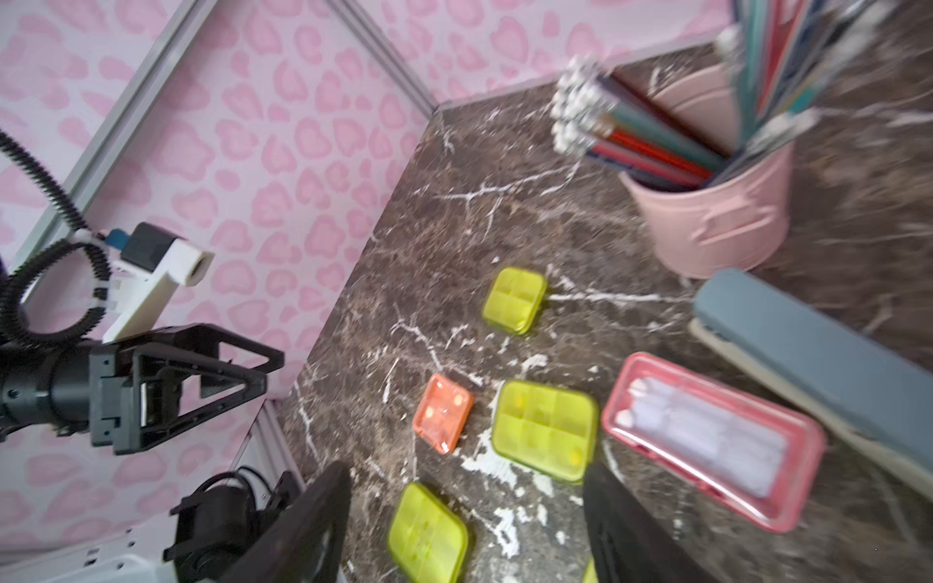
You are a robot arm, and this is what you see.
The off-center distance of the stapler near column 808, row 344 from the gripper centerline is 0.190 m to the right.
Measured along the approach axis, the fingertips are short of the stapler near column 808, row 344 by 0.088 m.
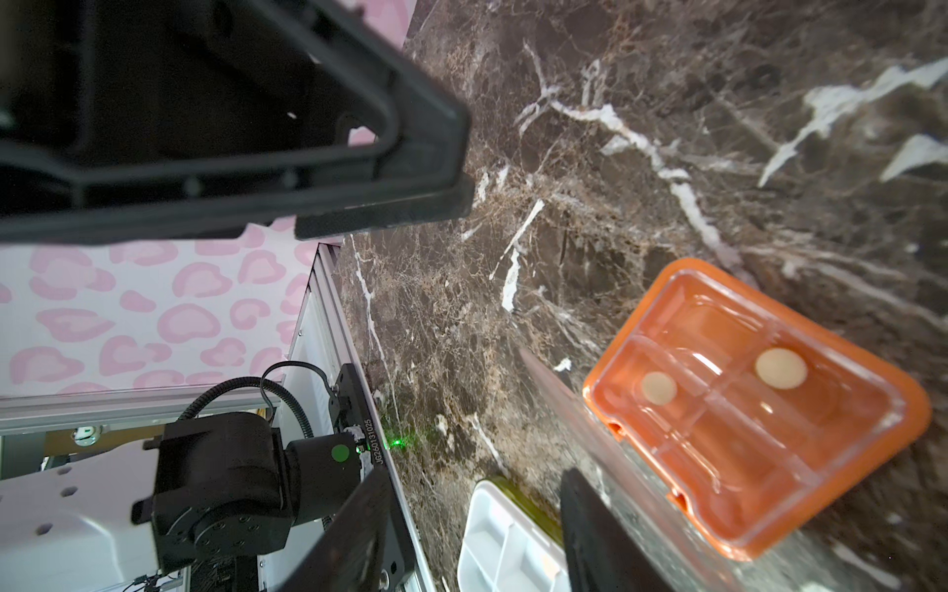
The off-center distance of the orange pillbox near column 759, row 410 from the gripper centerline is 0.086 m to the right.
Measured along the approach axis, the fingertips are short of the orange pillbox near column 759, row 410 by 0.013 m.
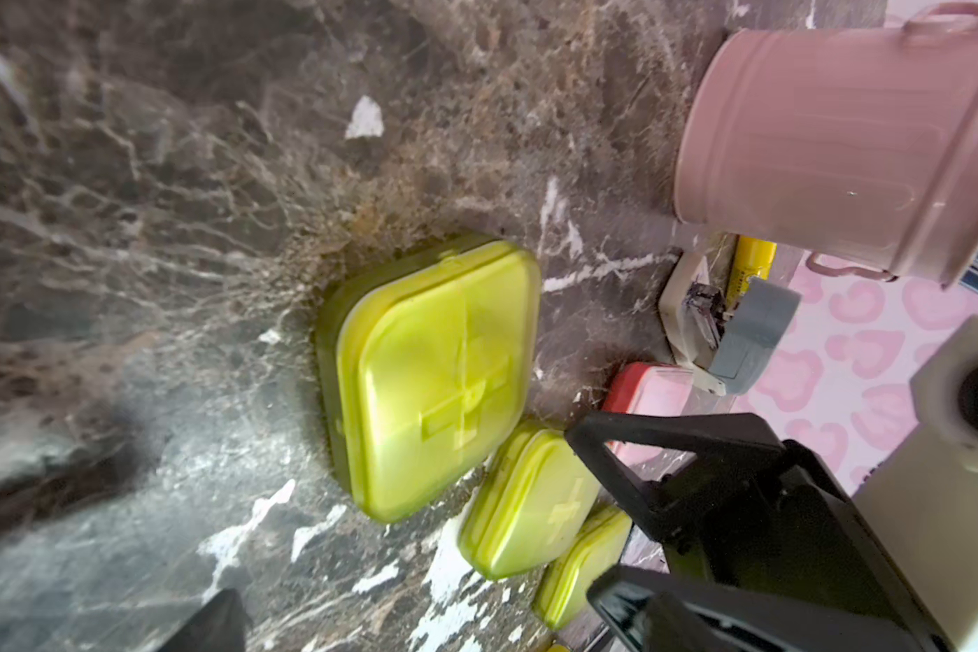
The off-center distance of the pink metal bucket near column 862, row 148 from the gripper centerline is 0.167 m to the right.
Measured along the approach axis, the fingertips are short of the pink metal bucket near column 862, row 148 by 0.137 m.
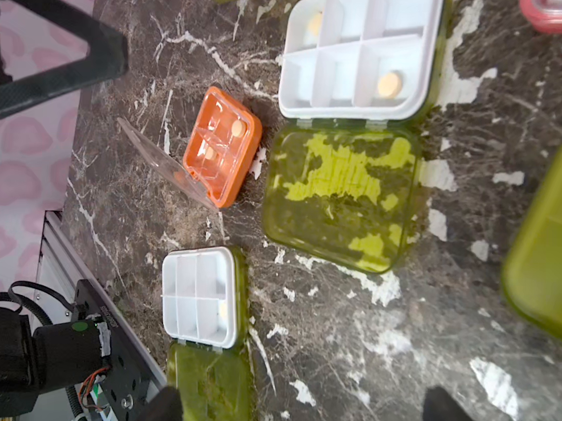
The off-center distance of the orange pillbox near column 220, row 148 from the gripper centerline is 0.061 m to the left.
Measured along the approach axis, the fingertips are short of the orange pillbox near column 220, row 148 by 0.187 m.
